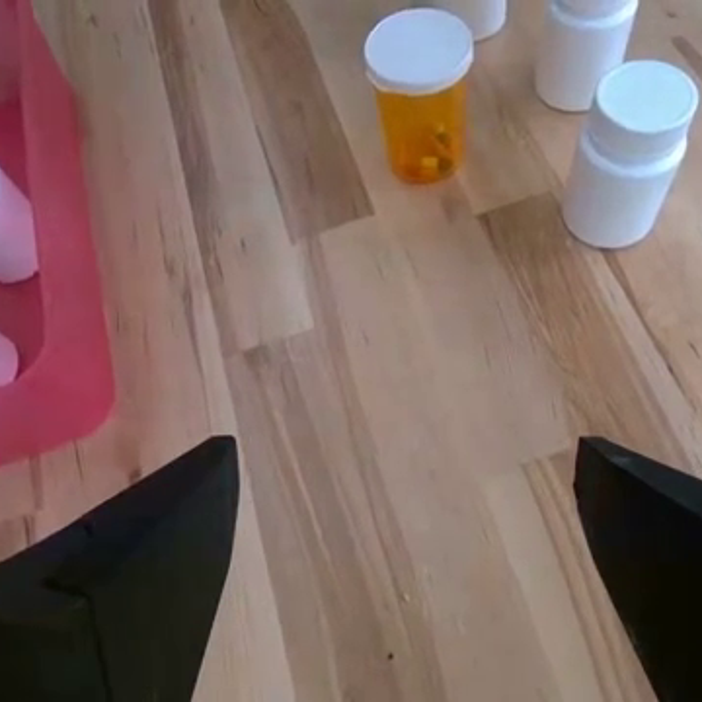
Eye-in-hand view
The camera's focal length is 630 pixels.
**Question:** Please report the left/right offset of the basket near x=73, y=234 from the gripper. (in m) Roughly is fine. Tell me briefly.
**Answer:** Just about 0.14 m to the left.

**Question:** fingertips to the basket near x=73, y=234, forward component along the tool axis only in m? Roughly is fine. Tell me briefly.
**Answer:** 0.20 m from the fingertips.

